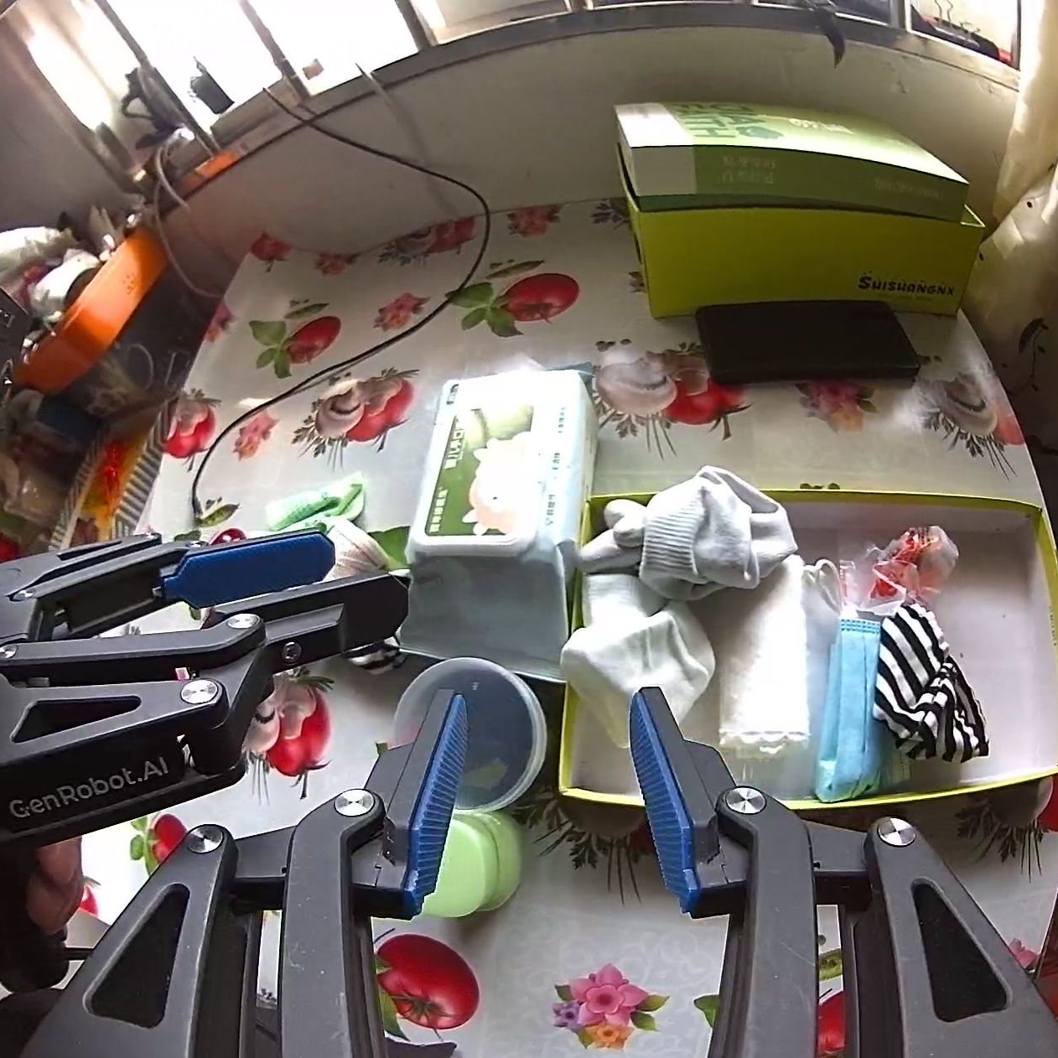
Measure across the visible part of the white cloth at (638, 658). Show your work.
Real size ≈ 7.7 cm
Edge pixels: (583, 587), (683, 716)
Size in pixels = √((683 - 583)² + (716 - 587)²) = 163 px
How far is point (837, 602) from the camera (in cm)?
23.1
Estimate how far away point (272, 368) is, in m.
0.464
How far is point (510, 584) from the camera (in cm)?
24.5
